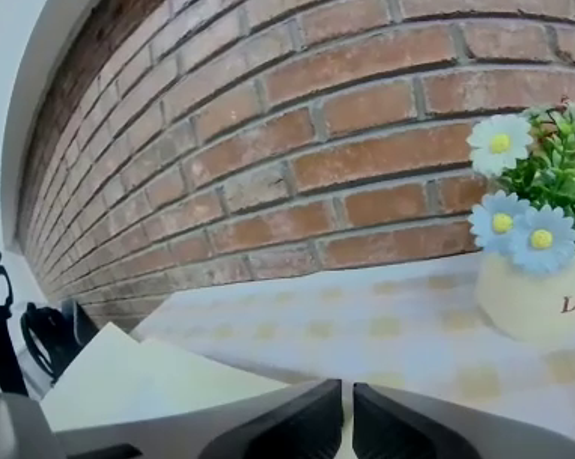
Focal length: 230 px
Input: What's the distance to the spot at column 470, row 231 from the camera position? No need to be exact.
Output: It's about 0.23 meters away.
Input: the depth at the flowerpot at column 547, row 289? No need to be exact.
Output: About 0.09 meters from the camera.
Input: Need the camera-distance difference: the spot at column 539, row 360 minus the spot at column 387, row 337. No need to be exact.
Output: About -0.10 meters.
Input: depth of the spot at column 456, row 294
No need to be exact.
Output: It's 0.19 meters away.
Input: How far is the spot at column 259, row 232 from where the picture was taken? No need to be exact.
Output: It's roughly 0.37 meters from the lens.
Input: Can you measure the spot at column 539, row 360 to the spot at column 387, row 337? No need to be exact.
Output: Roughly 0.14 meters in a straight line.
